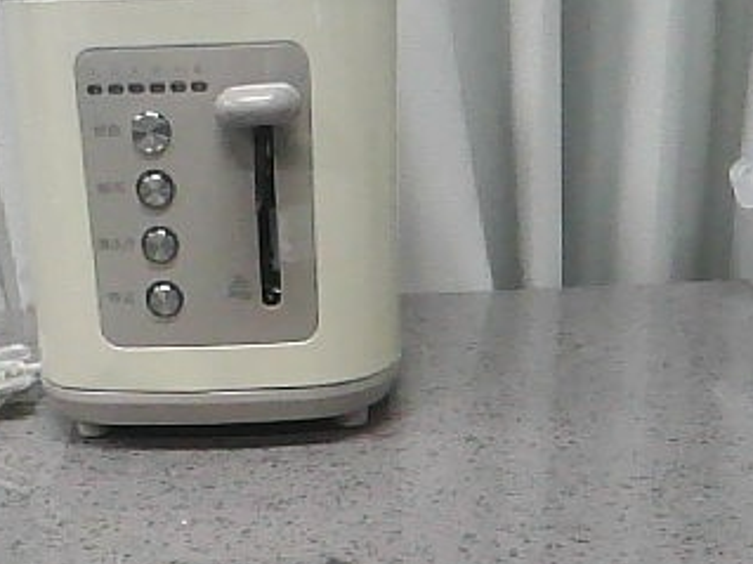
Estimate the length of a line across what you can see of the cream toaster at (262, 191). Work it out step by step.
Physical size ≈ 14.0 cm
Edge pixels: (24, 199), (394, 187)
Apparent size = √((394 − 24)² + (199 − 187)²) = 370 px
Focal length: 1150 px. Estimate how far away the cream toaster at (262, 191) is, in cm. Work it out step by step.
Depth = focal length × physical size ÷ apparent size = 1150 × 14.0 ÷ 370 = 43.5 cm
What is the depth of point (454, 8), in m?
0.654
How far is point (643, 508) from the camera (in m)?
0.390
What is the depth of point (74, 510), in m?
0.409
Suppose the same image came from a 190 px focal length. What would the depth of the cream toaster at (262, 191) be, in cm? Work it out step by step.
Depth = focal length × physical size ÷ apparent size = 190 × 14.0 ÷ 370 = 7.2 cm
